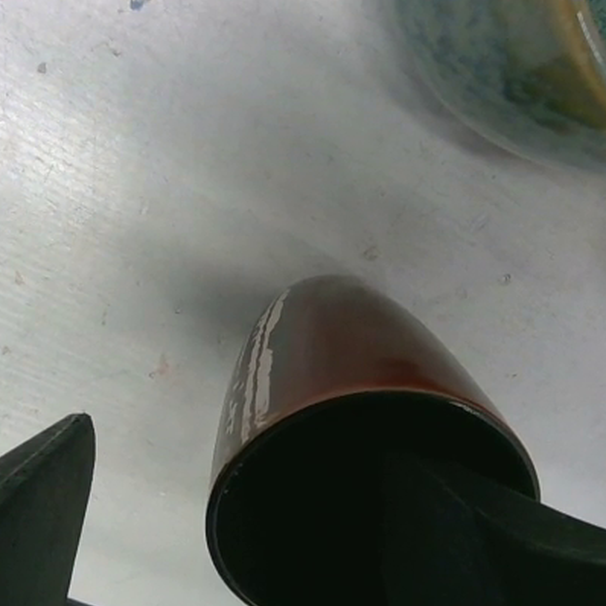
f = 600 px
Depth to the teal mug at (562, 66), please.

About 8.3 cm

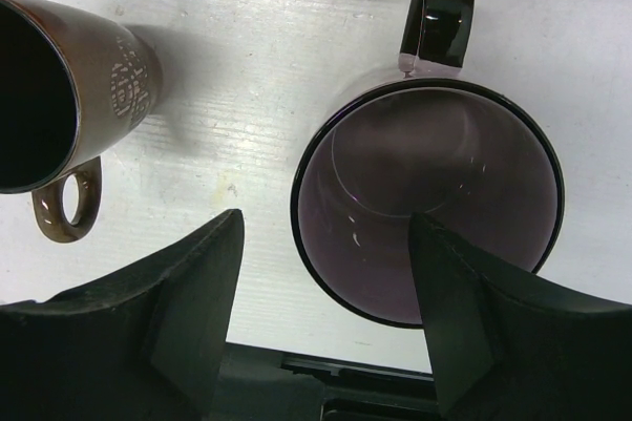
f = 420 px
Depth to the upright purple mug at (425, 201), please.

About 21.8 cm

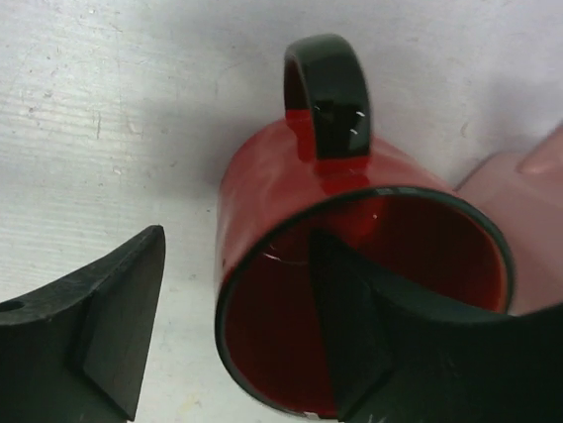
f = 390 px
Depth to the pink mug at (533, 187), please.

About 15.2 cm

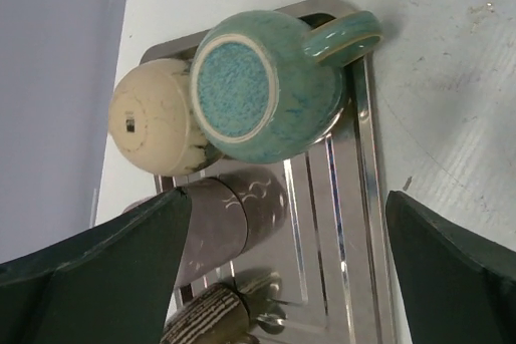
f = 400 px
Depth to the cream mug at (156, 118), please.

About 29.5 cm

